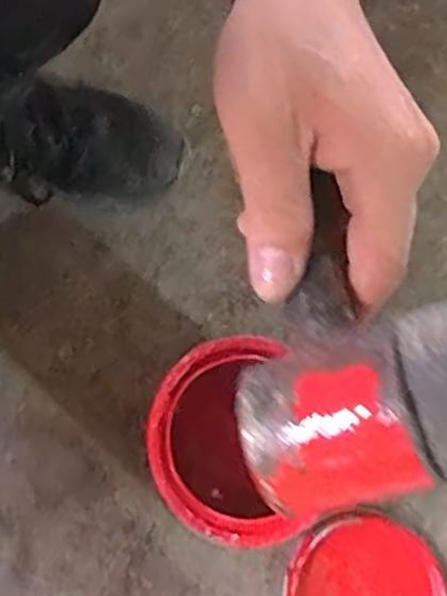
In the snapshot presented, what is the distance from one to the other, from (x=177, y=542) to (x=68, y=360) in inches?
5.68

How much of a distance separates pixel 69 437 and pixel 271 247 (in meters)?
0.34

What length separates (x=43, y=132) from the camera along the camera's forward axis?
1.707 feet

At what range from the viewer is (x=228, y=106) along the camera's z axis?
0.23 m

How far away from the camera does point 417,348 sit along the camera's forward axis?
0.645 feet

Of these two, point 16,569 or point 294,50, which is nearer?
point 294,50

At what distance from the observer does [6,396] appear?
0.54m

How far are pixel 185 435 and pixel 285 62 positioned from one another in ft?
0.87

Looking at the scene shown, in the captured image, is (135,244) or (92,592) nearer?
(92,592)

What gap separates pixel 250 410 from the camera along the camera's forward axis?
0.22m

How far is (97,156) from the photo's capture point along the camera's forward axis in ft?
1.76

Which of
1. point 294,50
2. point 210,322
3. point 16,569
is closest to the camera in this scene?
point 294,50

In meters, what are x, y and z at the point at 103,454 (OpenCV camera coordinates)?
(-0.084, 0.105, 0.524)

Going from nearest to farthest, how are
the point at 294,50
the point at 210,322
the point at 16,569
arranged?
1. the point at 294,50
2. the point at 16,569
3. the point at 210,322

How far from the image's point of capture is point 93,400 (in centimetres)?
53.6

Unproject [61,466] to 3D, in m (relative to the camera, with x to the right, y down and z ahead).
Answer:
(-0.112, 0.113, 0.519)

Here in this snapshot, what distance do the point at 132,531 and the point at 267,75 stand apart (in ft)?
1.23

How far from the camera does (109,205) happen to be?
0.56 metres

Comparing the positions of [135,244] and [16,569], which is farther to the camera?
[135,244]

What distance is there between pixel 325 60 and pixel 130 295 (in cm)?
36.0

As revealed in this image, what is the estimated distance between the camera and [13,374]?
1.771ft

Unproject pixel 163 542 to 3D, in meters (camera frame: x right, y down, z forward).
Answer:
(-0.041, 0.157, 0.510)

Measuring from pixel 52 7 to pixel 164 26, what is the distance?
235mm
